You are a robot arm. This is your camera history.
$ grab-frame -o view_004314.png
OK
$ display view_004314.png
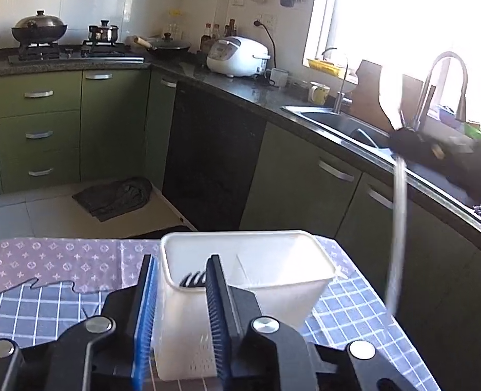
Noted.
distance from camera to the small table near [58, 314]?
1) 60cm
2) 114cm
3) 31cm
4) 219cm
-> 3) 31cm
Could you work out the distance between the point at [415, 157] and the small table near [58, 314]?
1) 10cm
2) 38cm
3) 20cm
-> 2) 38cm
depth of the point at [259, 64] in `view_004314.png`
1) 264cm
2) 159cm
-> 2) 159cm
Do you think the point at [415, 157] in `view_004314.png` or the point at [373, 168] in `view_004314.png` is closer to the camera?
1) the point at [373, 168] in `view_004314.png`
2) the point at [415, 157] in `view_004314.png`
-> 2) the point at [415, 157] in `view_004314.png`
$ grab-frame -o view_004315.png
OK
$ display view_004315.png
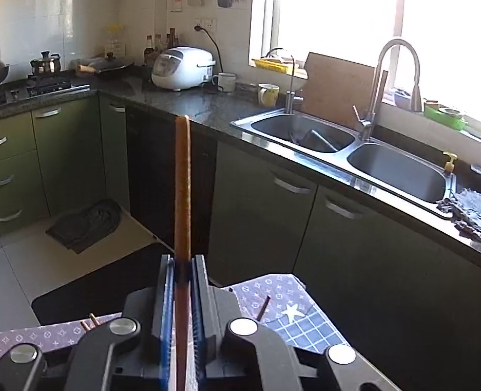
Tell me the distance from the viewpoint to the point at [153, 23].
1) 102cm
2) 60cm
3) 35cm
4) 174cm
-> 4) 174cm
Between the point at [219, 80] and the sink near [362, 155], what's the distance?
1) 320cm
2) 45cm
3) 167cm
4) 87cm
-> 4) 87cm
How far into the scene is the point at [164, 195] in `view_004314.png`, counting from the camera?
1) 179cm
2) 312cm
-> 1) 179cm
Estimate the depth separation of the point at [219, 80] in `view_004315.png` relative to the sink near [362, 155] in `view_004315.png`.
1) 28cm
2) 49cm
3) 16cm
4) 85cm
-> 2) 49cm
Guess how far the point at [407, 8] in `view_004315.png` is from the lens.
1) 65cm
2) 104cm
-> 2) 104cm
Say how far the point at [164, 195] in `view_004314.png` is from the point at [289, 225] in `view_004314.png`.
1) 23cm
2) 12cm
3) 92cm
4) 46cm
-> 3) 92cm
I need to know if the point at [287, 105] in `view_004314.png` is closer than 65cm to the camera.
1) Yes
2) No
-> 2) No
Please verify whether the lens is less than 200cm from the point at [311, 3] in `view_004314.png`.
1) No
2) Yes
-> 2) Yes
